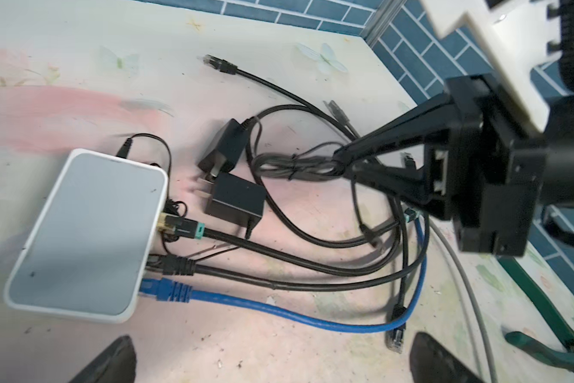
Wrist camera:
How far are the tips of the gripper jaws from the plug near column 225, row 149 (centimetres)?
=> 20.7
